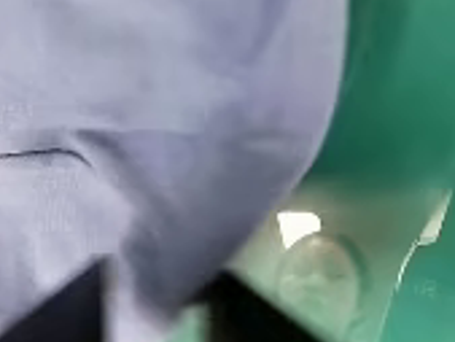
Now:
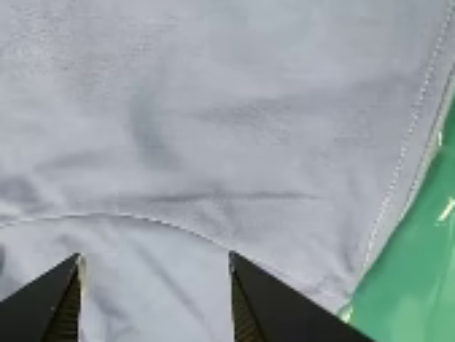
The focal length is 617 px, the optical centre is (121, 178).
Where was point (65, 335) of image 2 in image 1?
on the gripper
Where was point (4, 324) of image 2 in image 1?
on the gripper
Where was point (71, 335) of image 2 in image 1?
on the gripper
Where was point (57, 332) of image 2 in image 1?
on the gripper
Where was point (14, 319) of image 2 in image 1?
on the gripper
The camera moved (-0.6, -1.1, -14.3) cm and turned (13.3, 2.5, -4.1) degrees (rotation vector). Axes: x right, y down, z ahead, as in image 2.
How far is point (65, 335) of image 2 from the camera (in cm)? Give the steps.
Match in image 1: it moves with the camera, so can't triangulate
Estimated depth ≈ 14.8 cm
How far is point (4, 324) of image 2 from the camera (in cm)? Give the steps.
Match in image 1: it moves with the camera, so can't triangulate
Estimated depth ≈ 12.2 cm
